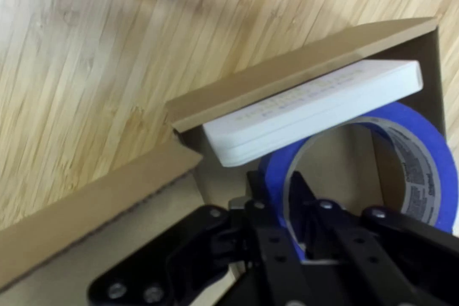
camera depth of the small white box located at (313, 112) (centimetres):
13.5
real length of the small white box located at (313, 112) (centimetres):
9.5
